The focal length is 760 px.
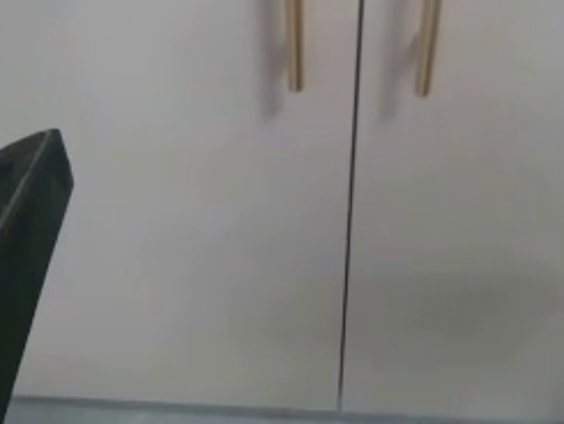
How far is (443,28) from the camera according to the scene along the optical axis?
0.46 meters

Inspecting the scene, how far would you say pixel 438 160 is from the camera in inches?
21.40

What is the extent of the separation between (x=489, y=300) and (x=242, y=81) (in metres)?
0.31

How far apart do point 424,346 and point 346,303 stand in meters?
0.10

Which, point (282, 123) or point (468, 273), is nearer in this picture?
point (282, 123)

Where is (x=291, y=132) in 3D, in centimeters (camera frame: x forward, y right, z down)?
(53.1, 0.7, -5.6)

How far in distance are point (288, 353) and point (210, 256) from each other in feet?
0.52

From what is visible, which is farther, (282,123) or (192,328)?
(192,328)

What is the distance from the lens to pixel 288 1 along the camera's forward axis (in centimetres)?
42.9

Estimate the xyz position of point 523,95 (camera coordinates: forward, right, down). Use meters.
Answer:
(0.498, 0.162, -0.078)

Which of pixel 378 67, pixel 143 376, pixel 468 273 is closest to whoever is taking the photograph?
pixel 378 67

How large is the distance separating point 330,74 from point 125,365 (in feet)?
1.31

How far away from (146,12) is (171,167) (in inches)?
5.15

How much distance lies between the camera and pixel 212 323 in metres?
0.70

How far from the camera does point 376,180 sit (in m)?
0.56

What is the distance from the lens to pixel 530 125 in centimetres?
51.6

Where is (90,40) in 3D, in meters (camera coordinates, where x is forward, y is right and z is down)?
(0.482, -0.123, -0.110)

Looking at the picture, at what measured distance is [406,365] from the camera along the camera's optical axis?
29.10 inches

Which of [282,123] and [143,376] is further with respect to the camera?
[143,376]

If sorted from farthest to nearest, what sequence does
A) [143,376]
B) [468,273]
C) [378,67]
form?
[143,376], [468,273], [378,67]

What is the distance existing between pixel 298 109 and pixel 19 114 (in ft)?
0.64

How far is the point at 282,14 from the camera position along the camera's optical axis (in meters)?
0.46

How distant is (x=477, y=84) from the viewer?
19.38 inches
